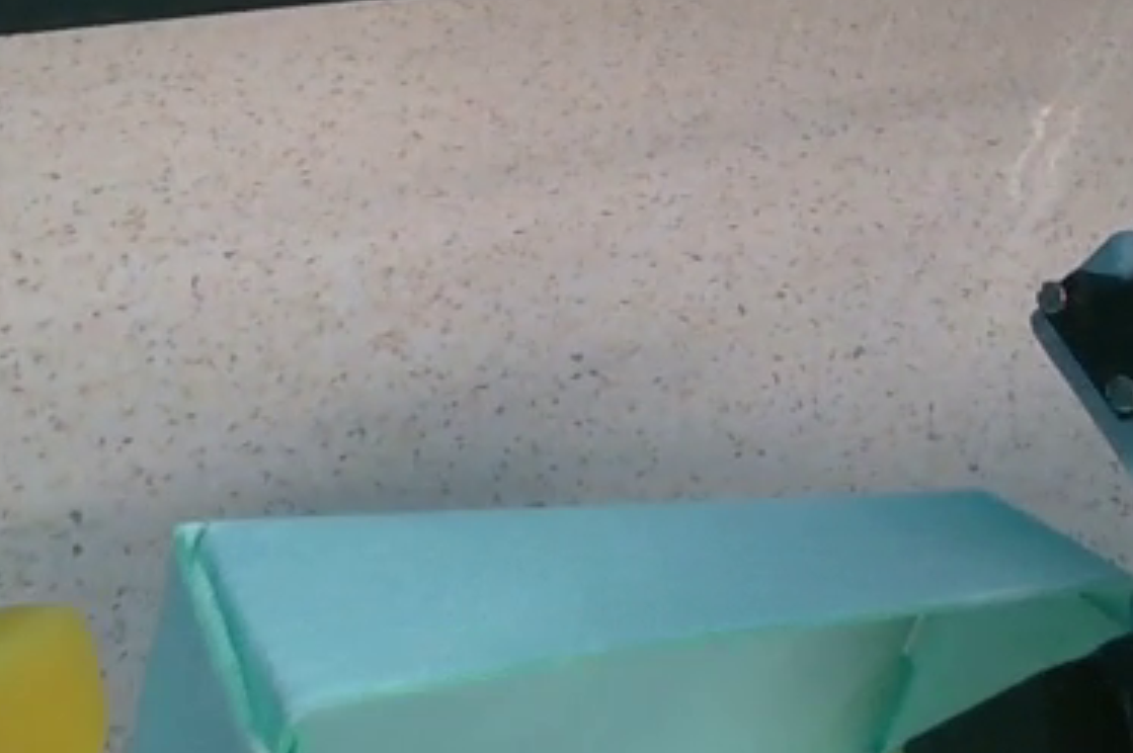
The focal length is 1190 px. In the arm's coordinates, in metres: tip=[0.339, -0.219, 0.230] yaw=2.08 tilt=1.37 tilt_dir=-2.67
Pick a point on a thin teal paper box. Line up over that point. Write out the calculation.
Thin teal paper box: pixel (609, 611)
Spot straight below the gripper: below the picture
Gap right in the picture ≈ 0.009 m
Gap up in the picture ≈ 0.050 m
Picture right, in the arm's axes = (cos(yaw), sin(yaw)) = (cos(2.08), sin(2.08)) = (-0.487, 0.873)
Picture up, in the arm's axes = (-sin(yaw), cos(yaw)) = (-0.873, -0.487)
Move = gap right × picture right + gap up × picture up = 0.009 × (-0.487, 0.873) + 0.050 × (-0.873, -0.487) = (-0.048, -0.016) m
New position = tip + move = (0.339, -0.219) + (-0.048, -0.016) = (0.291, -0.235) m
Distance to move = √((-0.048)² + (-0.016)²) = 0.051 m
Lined up before the move (within 0.02 m)? 0.051 ≥ 0.02, so no
